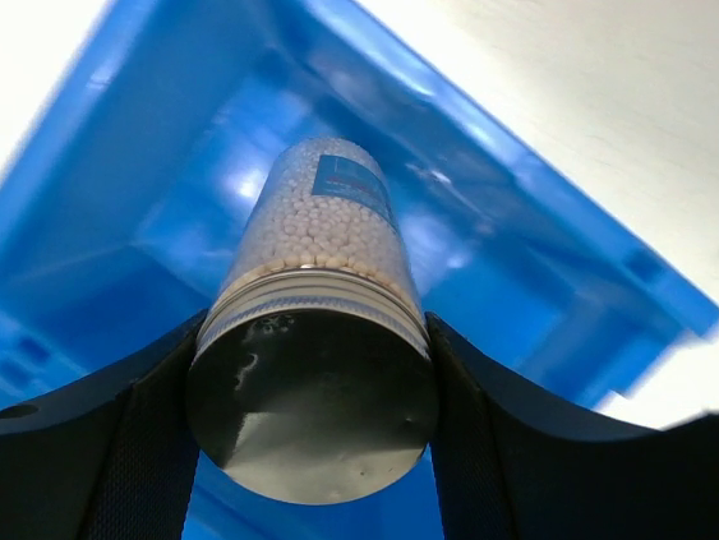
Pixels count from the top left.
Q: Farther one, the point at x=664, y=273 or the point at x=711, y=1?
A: the point at x=711, y=1
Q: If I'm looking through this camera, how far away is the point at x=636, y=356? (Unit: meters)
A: approximately 0.220 m
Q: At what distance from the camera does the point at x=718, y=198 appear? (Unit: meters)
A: approximately 0.263 m
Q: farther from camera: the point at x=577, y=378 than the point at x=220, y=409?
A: yes
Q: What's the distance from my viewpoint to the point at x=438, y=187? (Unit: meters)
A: approximately 0.255 m
